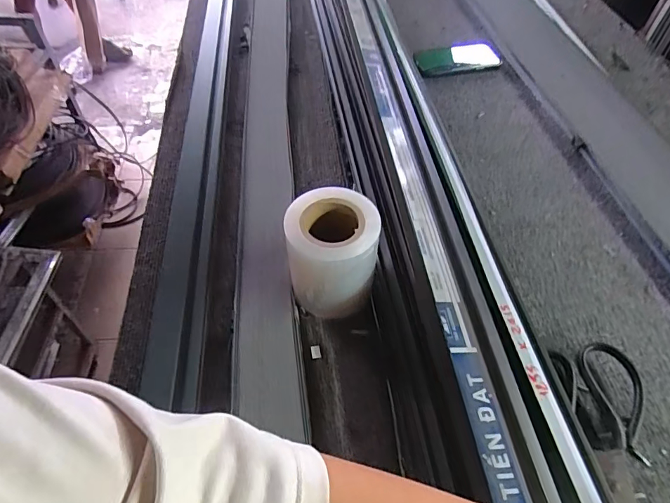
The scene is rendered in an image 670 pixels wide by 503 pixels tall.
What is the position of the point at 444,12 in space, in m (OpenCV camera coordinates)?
(0.213, -0.462, 0.848)

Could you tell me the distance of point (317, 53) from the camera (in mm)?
718

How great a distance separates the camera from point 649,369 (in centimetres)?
41.8

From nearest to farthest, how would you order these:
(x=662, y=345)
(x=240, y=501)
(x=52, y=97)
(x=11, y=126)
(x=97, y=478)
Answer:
1. (x=97, y=478)
2. (x=240, y=501)
3. (x=662, y=345)
4. (x=11, y=126)
5. (x=52, y=97)

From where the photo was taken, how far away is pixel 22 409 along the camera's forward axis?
0.176m

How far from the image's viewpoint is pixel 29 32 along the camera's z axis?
1.548 meters

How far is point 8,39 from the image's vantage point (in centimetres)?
160.9

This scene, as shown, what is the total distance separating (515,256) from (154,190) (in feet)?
1.453

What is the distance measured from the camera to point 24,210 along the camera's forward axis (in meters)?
1.391

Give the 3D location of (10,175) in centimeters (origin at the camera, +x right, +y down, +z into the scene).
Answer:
(-93.6, -21.8, 126.1)

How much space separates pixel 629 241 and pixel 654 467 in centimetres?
25.5

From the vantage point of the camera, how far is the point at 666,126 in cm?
65.0

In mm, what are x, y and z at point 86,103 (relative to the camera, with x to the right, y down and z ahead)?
(-1176, -698, 2067)

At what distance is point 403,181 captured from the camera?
1.511ft

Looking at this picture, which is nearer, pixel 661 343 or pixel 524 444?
pixel 524 444

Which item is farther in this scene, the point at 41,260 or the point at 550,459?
the point at 41,260

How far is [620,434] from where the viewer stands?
36.6cm

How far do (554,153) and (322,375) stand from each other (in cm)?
44.7

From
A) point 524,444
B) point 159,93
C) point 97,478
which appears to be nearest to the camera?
point 97,478

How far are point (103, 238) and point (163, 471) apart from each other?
5.787 feet

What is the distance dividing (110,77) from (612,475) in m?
2.820

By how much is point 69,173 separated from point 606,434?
174.1 centimetres

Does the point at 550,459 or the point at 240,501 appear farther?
the point at 550,459
